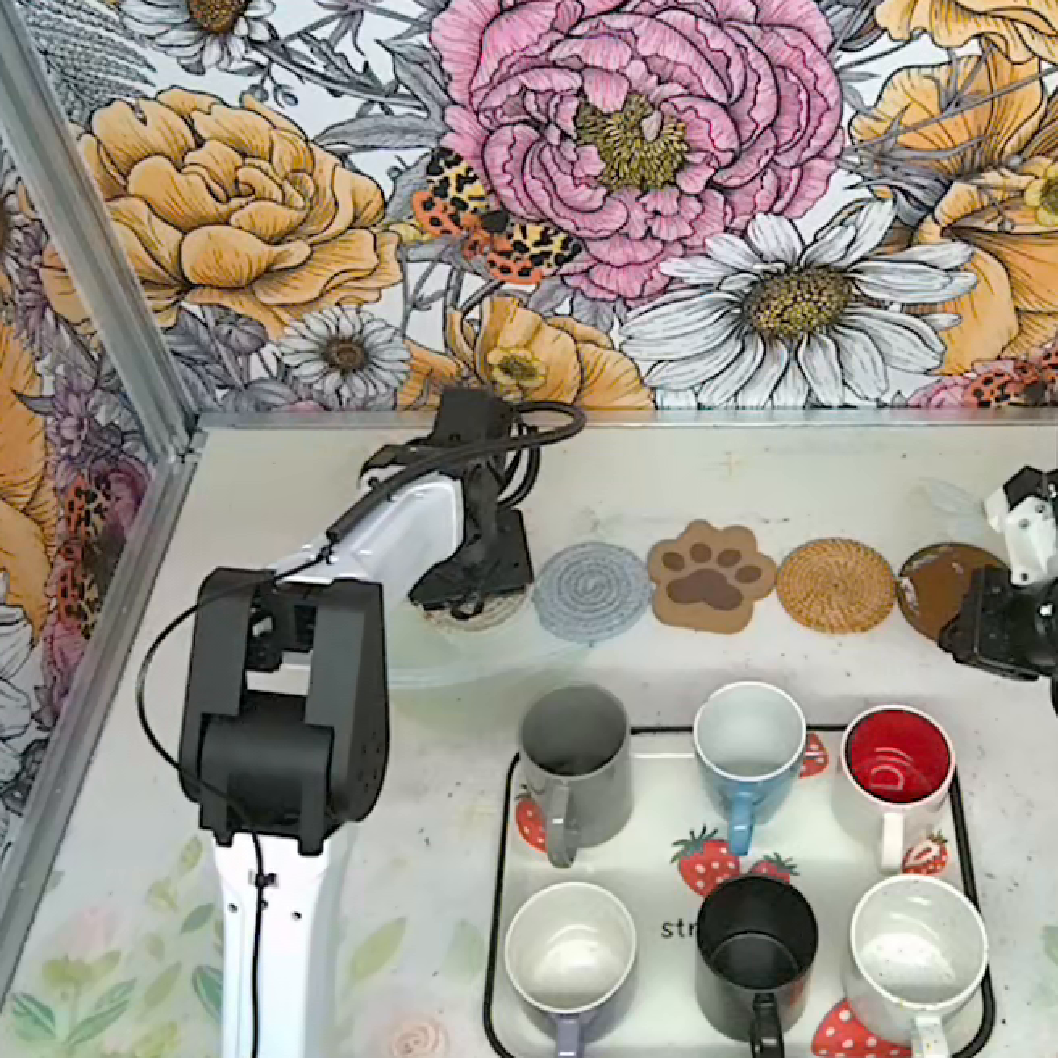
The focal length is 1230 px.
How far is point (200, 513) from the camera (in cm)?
117.8
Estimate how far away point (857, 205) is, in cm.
110.1
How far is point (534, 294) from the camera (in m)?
1.18
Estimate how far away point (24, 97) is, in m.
0.98
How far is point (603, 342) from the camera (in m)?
1.22
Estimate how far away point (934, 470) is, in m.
1.22
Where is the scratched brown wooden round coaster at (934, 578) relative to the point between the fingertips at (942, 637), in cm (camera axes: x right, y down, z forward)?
2.8, -3.8, 18.9
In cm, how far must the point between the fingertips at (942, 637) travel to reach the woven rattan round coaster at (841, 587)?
19.2
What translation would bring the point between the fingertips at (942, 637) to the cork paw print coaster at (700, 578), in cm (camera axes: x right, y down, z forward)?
-18.5, -3.8, 18.6
